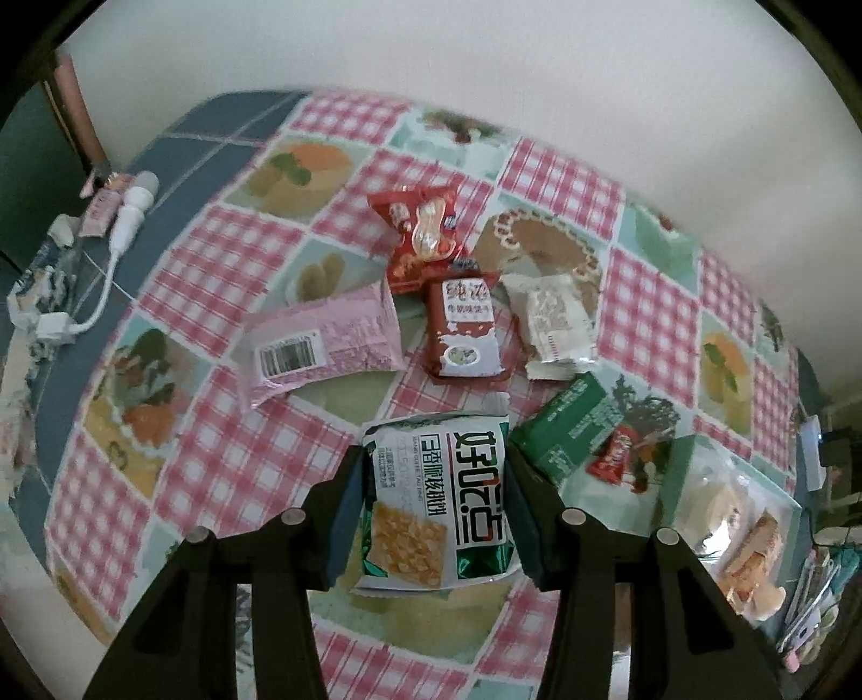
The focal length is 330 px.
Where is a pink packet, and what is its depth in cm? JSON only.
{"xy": [324, 345], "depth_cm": 17.5}
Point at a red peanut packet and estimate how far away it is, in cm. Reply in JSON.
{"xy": [423, 237], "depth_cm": 20.4}
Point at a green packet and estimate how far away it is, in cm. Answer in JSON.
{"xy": [571, 431], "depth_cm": 18.4}
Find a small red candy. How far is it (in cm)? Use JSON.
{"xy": [614, 458], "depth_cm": 19.3}
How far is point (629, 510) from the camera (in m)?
0.19
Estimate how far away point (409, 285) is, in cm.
21.5
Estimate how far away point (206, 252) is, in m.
0.23
